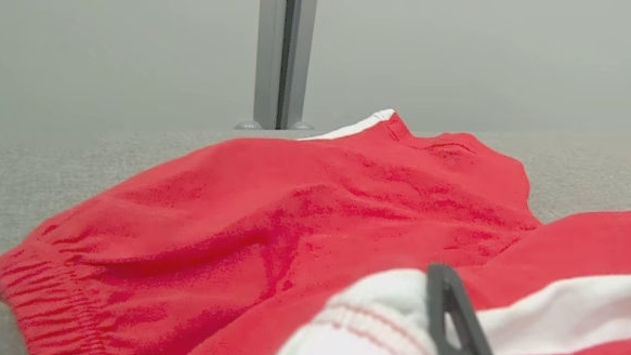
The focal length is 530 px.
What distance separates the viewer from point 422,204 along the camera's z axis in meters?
0.30

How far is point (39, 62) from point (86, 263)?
49.3cm

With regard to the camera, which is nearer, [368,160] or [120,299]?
[120,299]

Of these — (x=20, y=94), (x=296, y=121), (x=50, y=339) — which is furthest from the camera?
(x=296, y=121)

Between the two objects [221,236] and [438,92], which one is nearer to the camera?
[221,236]

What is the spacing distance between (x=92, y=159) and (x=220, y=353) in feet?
0.66

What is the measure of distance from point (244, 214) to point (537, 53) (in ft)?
2.28

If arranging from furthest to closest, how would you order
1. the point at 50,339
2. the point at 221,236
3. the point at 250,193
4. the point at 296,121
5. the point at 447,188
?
the point at 296,121, the point at 447,188, the point at 250,193, the point at 221,236, the point at 50,339

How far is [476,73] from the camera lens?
774 millimetres

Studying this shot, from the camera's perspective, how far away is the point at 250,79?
2.264ft

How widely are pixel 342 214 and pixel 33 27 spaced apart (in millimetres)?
460

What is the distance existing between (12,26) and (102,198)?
456 mm

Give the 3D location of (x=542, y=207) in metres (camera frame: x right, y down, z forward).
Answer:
(0.149, 0.018, 0.332)

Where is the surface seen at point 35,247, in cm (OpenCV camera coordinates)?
(-8.8, 2.3, 18.9)

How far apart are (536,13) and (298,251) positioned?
66.3cm

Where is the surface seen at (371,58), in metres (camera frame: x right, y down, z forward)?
(0.076, -0.154, 0.721)

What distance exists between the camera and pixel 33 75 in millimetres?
622

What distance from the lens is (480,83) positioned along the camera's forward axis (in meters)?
0.79

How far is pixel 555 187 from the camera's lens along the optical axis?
0.36 m

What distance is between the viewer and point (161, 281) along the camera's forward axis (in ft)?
0.66

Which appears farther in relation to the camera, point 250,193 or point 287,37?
point 287,37

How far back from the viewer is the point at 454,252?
24.8 centimetres

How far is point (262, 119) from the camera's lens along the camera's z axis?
72.0cm
